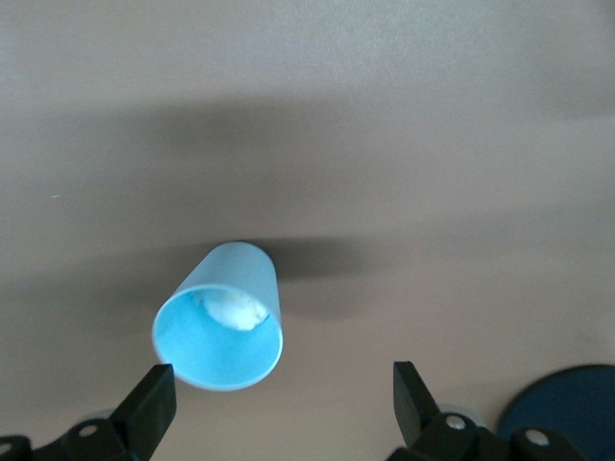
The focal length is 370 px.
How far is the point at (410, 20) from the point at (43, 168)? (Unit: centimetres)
~26.6cm
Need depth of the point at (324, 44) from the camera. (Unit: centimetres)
23.0cm from the camera.
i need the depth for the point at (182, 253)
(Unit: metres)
Around 0.287m.
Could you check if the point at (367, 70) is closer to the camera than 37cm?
yes
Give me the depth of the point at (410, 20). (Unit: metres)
It's roughly 0.224m from the lens.
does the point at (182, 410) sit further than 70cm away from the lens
no
